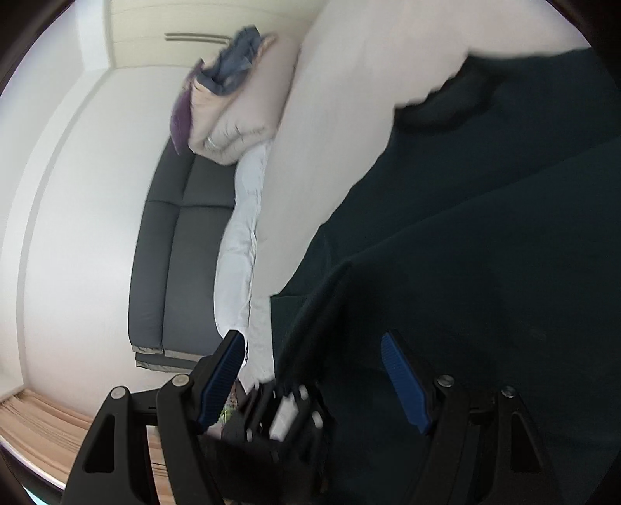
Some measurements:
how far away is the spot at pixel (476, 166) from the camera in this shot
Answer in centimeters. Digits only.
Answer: 11
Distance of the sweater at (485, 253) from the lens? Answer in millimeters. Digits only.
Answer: 101
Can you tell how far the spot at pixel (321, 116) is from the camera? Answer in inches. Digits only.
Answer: 16
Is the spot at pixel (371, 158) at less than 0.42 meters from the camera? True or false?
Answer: true
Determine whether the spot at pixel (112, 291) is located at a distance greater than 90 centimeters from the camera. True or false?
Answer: true
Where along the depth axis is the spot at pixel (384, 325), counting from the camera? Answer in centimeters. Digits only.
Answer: 17
